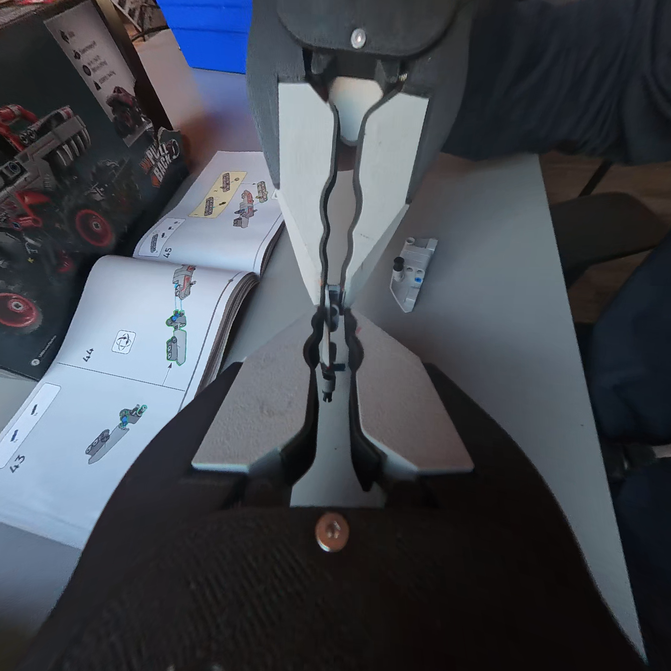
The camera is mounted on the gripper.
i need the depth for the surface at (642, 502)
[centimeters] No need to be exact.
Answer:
~21 cm
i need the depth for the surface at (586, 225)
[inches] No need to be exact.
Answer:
~13 in
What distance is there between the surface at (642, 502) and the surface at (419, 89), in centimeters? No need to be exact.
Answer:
~31 cm
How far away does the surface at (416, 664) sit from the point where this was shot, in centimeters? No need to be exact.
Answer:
~4 cm
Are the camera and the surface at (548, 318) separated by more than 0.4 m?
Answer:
no
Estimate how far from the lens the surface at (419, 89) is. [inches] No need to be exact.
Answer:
~5 in
